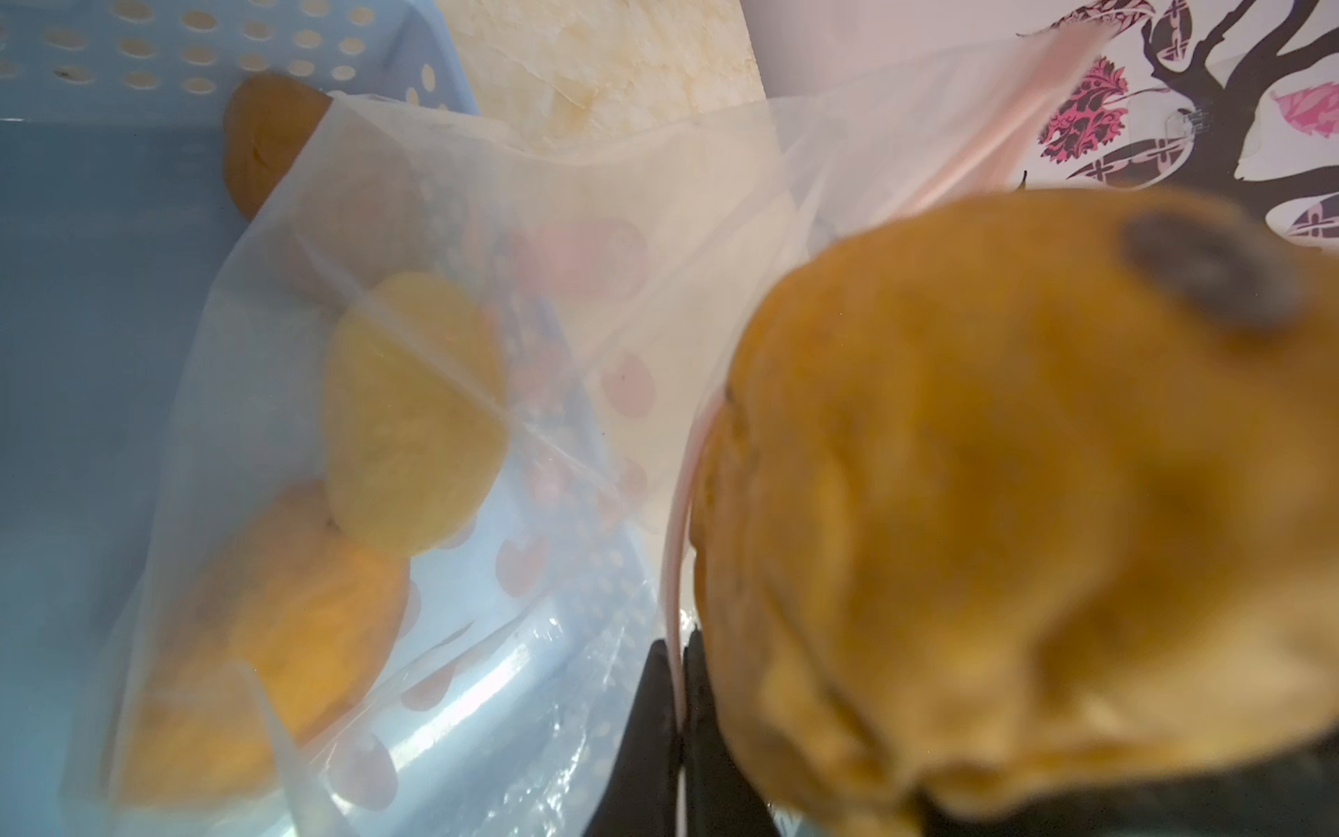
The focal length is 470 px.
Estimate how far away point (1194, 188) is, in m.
0.421
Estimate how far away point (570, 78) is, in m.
0.337
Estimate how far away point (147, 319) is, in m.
0.164
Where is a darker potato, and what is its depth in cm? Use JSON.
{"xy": [268, 138], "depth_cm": 15.9}
